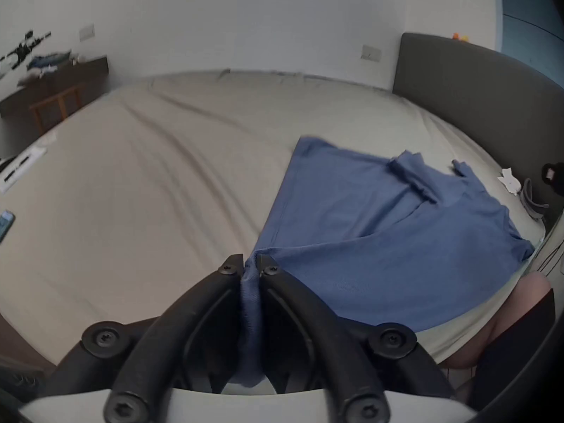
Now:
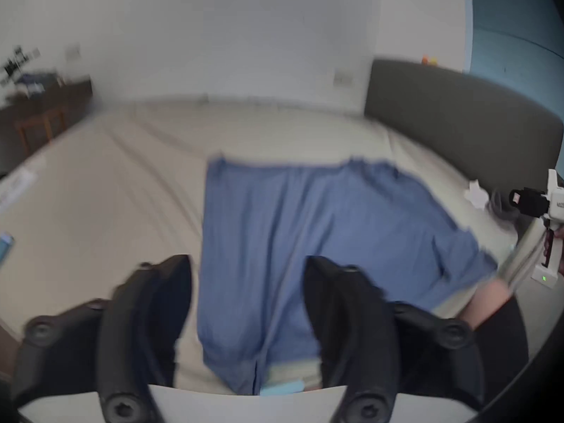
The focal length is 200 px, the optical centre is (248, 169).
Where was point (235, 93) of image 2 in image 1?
[258, 65]
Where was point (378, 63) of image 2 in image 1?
[407, 37]
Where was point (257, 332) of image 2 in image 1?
hidden
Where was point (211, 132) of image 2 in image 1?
[233, 100]
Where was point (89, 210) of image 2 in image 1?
[95, 180]
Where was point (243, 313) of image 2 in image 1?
hidden
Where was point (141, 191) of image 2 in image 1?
[153, 158]
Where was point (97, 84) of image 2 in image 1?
[113, 62]
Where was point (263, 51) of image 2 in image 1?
[286, 22]
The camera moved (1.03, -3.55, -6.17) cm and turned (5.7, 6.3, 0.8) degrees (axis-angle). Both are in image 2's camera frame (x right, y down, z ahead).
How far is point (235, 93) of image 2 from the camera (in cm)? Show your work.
Match in image 1: (258, 65)
Lens distortion: too large to triangulate
Depth by eye ~ 139.0 cm
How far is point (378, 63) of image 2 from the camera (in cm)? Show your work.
Match in image 1: (407, 37)
Lens distortion: too large to triangulate
Depth by eye ~ 122.1 cm
